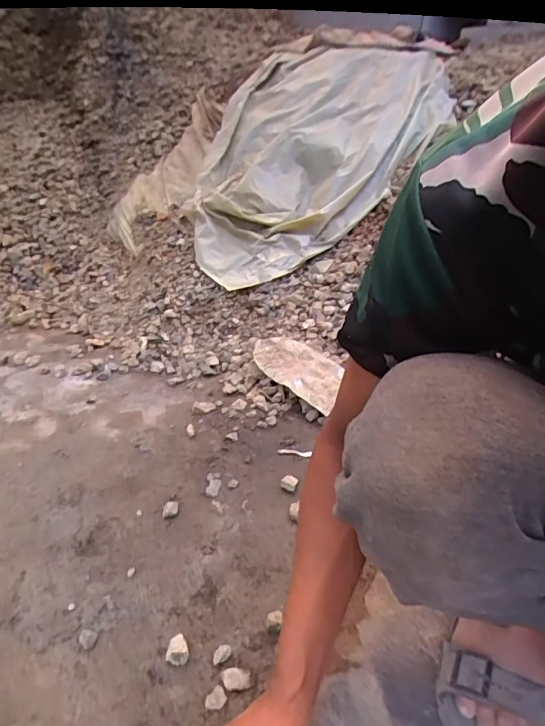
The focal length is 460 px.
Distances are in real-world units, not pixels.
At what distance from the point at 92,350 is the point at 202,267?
0.35m

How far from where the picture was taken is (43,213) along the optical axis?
1.55 metres

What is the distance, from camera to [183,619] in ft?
1.87

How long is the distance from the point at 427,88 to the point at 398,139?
0.728ft

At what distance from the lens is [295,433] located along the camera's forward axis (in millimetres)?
885

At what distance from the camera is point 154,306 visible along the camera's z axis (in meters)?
1.23

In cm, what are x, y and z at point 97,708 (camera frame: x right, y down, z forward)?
(-18.7, 36.9, 49.2)

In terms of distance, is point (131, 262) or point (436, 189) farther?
point (131, 262)

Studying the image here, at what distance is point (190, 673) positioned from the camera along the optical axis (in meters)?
0.52

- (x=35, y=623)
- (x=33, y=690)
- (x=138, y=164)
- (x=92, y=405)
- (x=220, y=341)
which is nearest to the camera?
(x=33, y=690)

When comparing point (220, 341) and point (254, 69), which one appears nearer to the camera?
point (220, 341)

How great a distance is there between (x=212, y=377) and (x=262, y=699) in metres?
0.73

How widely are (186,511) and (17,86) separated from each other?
1.81m

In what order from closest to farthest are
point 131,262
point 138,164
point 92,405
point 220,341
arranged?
point 92,405, point 220,341, point 131,262, point 138,164

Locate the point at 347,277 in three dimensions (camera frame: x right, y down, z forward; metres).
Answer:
(0.184, -0.211, 1.131)

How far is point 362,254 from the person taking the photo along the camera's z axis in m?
1.15

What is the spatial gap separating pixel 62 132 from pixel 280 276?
1.14m

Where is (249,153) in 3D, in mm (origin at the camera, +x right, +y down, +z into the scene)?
(-67, -600, 1316)

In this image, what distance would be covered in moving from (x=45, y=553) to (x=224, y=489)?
27.7cm

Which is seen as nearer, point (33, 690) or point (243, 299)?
point (33, 690)

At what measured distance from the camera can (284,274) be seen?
1.18 meters

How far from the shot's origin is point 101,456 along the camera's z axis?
852 millimetres

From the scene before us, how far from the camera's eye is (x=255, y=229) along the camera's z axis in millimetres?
1219
